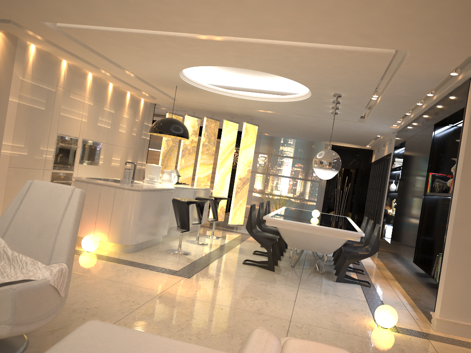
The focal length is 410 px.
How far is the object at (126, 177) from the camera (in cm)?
572.7
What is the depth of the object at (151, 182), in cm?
678.0
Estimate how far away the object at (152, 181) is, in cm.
678.0
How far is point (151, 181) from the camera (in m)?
6.764
